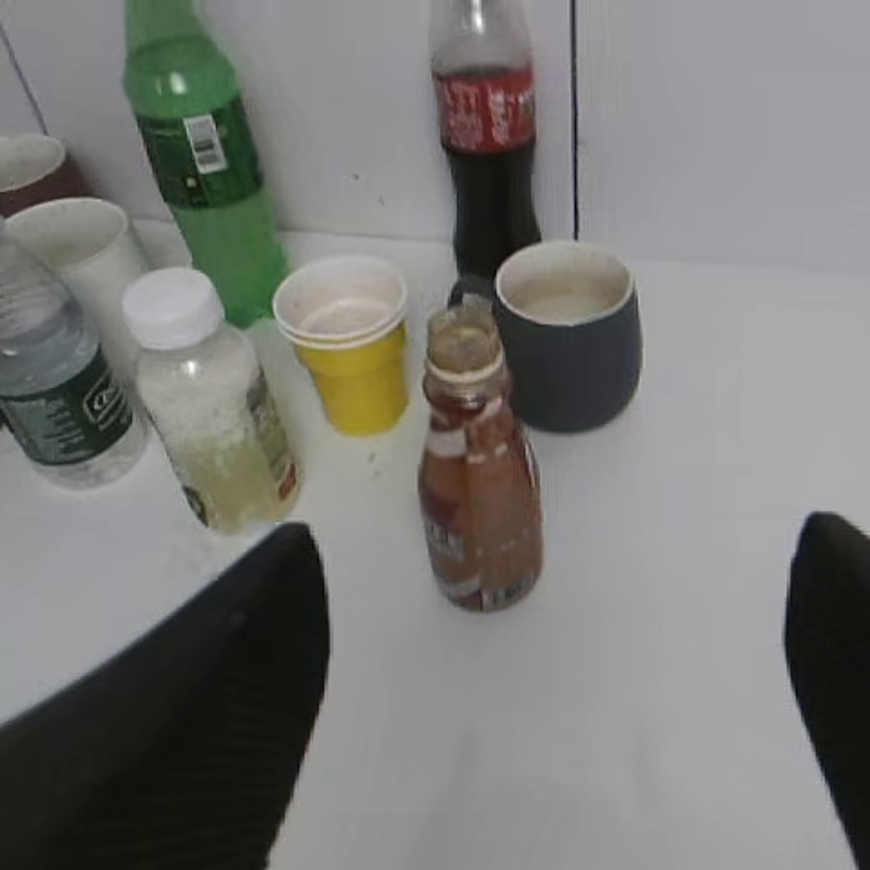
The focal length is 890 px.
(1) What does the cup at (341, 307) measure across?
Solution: 6 centimeters
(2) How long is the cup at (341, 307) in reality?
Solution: 10 centimeters
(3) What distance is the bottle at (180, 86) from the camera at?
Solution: 48 centimeters
